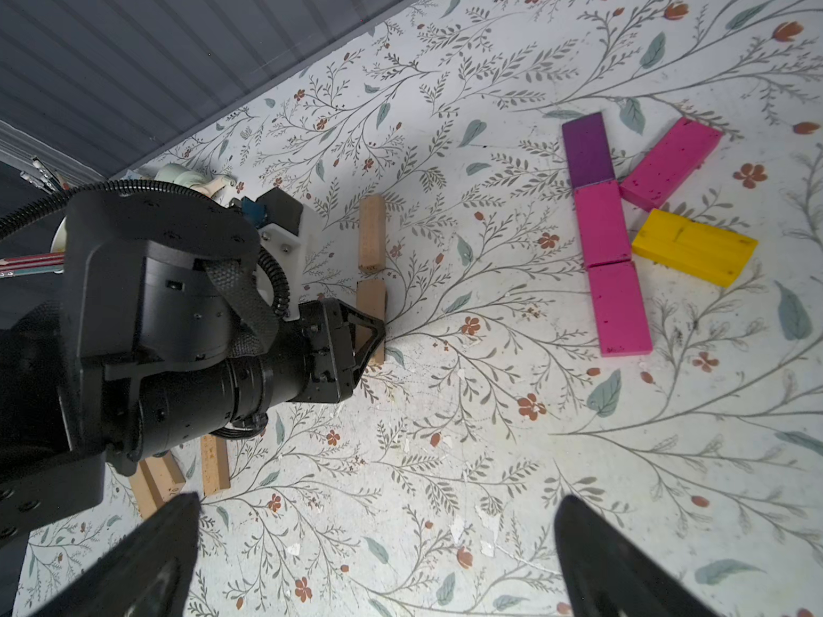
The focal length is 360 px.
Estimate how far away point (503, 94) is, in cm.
35.2
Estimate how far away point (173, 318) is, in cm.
14.4
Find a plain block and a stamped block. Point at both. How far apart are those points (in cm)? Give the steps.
Plain block: at (691, 138), depth ≈ 25.4 cm
Stamped block: at (599, 203), depth ≈ 27.3 cm
Gap across the image ≈ 6.6 cm
Depth gap = 27.3 - 25.4 = 1.9 cm
Distance = √(gap across the image² + depth gap²) = √(6.6² + 1.9²) = 6.9 cm
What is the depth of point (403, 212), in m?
0.374
